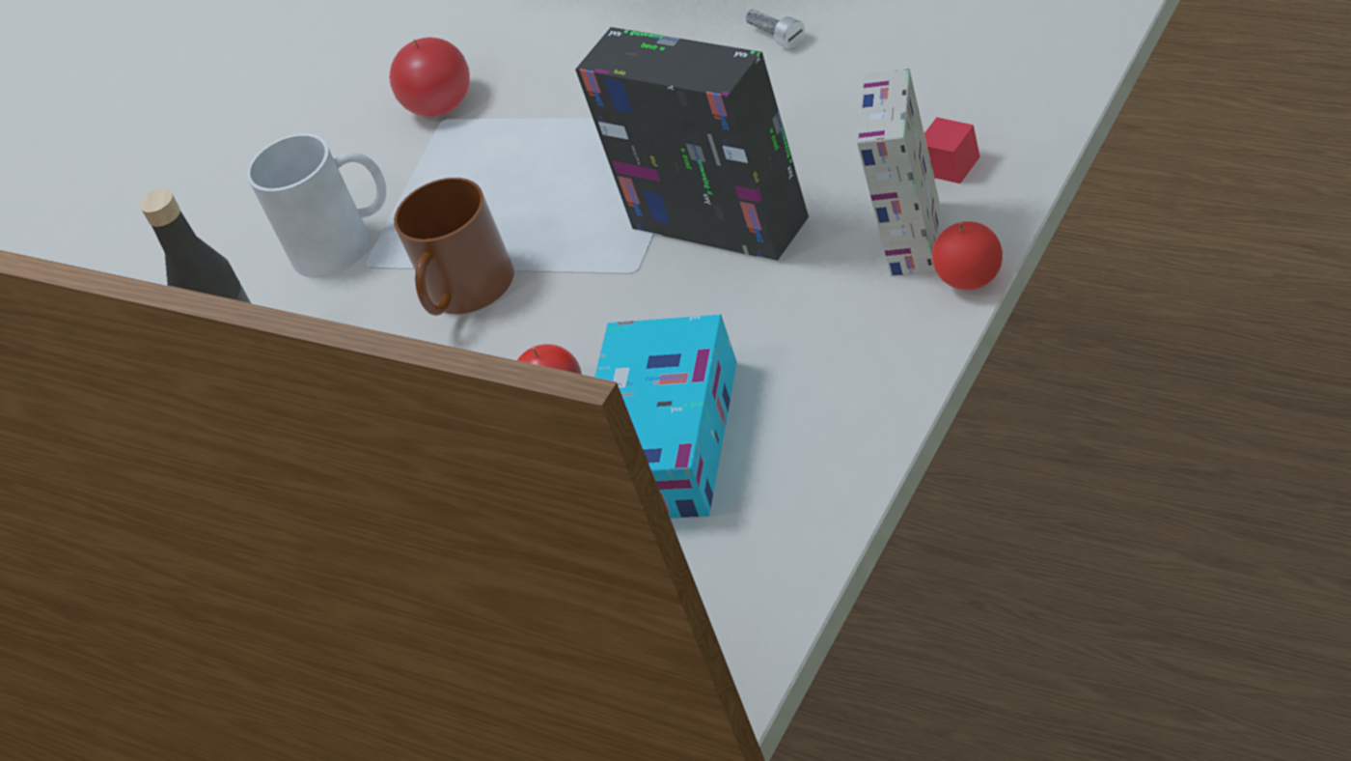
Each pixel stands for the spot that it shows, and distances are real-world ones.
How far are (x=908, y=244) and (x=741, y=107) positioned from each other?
0.617ft

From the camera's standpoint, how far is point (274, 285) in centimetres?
213.8

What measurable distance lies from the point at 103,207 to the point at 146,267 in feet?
0.437

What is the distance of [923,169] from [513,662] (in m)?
0.581

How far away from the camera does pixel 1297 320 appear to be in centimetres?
300.9

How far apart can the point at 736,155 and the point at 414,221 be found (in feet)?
1.095

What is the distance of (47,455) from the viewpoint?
1.766m

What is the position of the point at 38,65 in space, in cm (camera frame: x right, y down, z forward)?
(-73.8, -36.5, 253.3)

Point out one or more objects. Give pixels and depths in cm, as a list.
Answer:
- box (898,171): 183.6 cm

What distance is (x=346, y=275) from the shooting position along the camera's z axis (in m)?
2.119

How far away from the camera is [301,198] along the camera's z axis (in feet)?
6.753

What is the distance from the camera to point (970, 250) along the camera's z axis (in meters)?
1.849

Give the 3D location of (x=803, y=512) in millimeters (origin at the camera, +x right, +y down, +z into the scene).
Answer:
(103, 106, 1761)

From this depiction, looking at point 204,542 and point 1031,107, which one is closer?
point 204,542

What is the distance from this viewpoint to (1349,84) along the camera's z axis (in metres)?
3.311

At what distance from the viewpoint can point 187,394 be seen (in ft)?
5.137

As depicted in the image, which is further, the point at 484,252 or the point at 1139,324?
the point at 1139,324

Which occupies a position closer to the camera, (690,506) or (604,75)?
(690,506)
